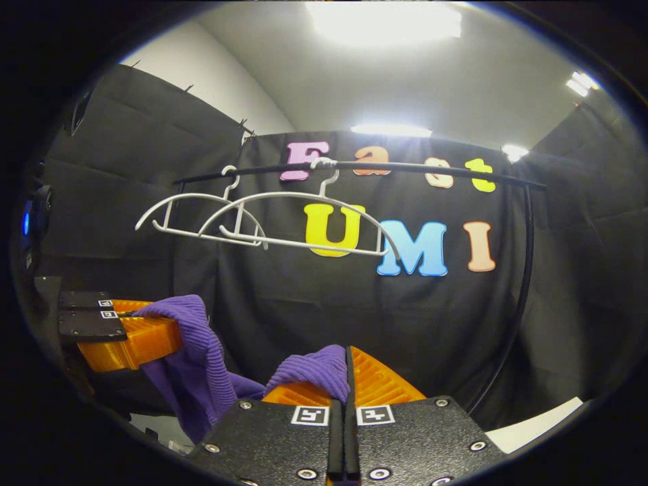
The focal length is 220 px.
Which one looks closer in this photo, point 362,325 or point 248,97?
point 362,325

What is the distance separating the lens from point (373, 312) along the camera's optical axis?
957 millimetres

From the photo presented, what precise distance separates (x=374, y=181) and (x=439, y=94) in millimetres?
1881

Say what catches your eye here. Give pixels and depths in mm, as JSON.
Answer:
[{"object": "rail", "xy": [382, 165], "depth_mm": 363}]

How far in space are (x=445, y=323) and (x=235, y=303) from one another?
109.9 cm

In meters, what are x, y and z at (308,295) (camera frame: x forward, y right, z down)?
(1.025, -0.080, 0.287)

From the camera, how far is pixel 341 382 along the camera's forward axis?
85 millimetres

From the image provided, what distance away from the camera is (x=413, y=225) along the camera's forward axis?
1.016 m

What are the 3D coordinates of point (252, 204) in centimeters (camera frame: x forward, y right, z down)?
(117.3, -41.1, -24.5)

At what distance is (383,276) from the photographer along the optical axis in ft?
3.232

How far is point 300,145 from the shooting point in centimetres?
122.4

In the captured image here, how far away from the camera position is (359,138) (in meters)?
1.189

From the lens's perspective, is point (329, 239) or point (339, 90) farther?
point (339, 90)

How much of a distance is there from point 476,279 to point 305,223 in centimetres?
95.1

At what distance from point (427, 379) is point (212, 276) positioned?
4.498 feet

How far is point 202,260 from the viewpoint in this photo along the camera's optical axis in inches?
42.71

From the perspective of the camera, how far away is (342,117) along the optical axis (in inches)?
95.37

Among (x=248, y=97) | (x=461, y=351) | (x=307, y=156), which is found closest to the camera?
(x=461, y=351)
